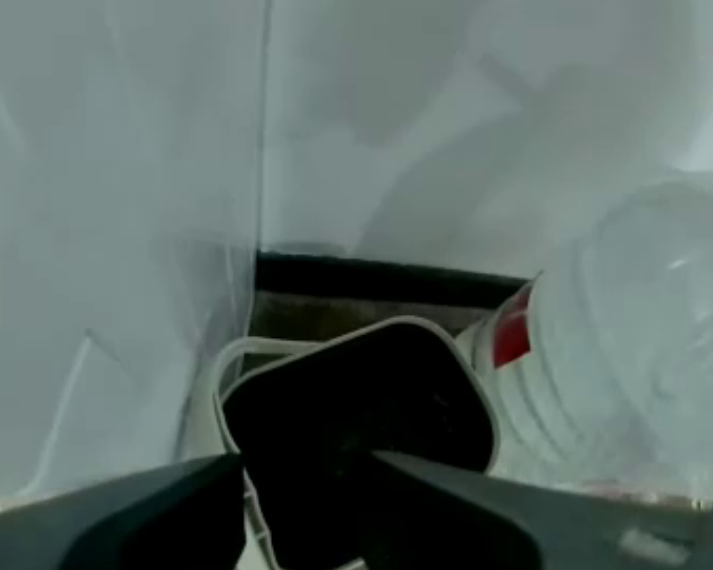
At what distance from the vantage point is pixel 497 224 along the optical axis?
1.426 feet

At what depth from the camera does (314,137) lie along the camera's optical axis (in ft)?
0.964

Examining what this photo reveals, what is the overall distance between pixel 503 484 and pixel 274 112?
30.2 cm

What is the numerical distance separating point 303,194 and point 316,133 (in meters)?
0.079

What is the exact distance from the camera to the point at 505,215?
422mm

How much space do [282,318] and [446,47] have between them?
387mm

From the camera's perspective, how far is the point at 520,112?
0.295 m

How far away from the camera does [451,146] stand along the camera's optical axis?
32.4 centimetres

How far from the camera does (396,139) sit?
0.309 meters

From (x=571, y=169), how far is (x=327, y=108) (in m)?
0.307

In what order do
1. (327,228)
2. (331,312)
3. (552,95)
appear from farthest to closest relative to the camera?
(331,312) > (327,228) > (552,95)

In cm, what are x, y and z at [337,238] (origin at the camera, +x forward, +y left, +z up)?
(42.4, 2.5, 6.2)

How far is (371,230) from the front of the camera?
42.1 centimetres

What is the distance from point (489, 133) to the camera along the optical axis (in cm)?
31.4

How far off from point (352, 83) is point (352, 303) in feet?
1.125

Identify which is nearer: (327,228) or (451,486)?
(451,486)

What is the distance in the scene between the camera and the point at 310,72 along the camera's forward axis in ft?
0.782

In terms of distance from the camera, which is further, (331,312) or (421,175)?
(331,312)

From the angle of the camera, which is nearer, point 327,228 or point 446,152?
point 446,152

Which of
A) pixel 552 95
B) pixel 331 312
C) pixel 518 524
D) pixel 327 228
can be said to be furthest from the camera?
pixel 331 312

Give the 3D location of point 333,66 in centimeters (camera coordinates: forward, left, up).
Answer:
(23.8, 1.3, 18.4)

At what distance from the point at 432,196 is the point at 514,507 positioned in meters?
0.374

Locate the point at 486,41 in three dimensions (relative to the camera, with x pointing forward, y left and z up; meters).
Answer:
(0.232, -0.119, 0.206)
